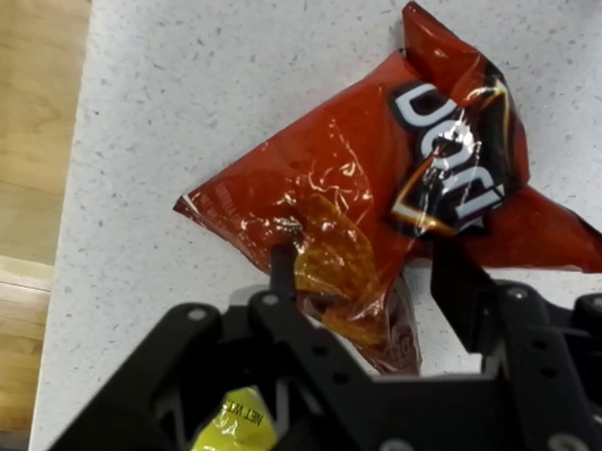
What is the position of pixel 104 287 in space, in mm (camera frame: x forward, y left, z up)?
(233, 97, -31)

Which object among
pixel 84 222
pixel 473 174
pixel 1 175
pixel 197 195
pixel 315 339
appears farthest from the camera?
pixel 1 175

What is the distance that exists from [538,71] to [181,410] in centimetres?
18.5

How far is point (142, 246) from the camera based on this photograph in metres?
0.223

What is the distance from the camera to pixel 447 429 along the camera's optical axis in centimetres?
8.6

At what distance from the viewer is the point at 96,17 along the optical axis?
177 mm

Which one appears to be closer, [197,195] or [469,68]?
[469,68]

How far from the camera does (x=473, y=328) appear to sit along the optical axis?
139 mm

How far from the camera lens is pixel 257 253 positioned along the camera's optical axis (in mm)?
177

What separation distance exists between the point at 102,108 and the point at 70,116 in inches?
6.22

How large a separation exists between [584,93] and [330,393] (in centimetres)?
18.4

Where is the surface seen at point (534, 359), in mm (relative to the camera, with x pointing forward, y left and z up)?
(95, -45, -26)

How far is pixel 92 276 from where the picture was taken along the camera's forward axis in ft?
0.752

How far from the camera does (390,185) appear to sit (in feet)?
0.488

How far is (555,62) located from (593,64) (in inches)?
0.61

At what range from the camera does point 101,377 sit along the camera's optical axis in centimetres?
26.0

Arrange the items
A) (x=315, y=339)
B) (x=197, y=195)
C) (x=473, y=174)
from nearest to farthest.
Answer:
(x=315, y=339) → (x=473, y=174) → (x=197, y=195)

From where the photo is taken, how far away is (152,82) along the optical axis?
0.189 meters

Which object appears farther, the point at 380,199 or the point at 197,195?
the point at 197,195

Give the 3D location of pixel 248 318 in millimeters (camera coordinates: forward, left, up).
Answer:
(125, 14, -24)

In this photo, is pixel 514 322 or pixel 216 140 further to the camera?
pixel 216 140

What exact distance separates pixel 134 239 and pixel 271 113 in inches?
3.44
